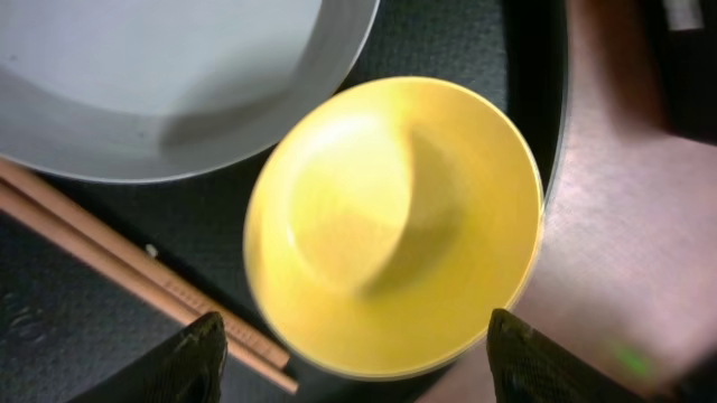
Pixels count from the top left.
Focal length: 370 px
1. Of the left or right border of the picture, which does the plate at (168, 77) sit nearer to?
left
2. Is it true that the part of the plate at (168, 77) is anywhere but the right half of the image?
yes
